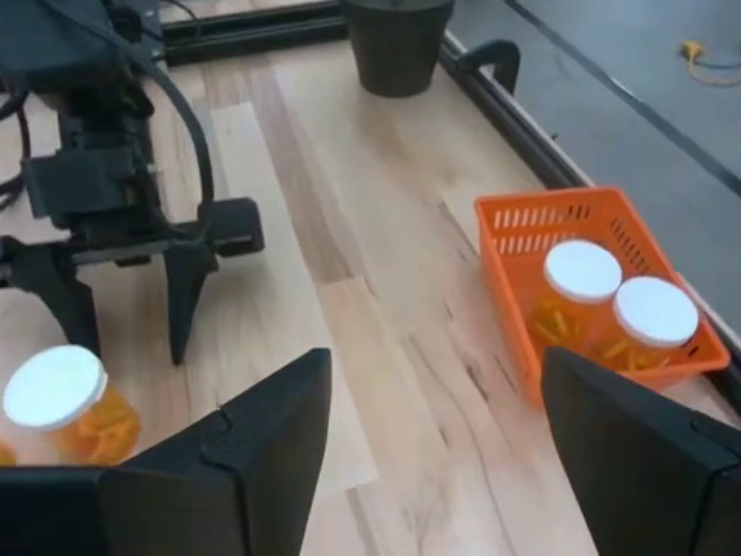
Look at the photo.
A vertical line starts at the photo's centre and slides sideways. To reach a side edge without ever crossing the white cap @ (57, 383), which way should it slide, left or right?
right

If the hand sits mid-frame, which side of it, left or right, has more room to spare because of the white cap @ (57, 383)?
right

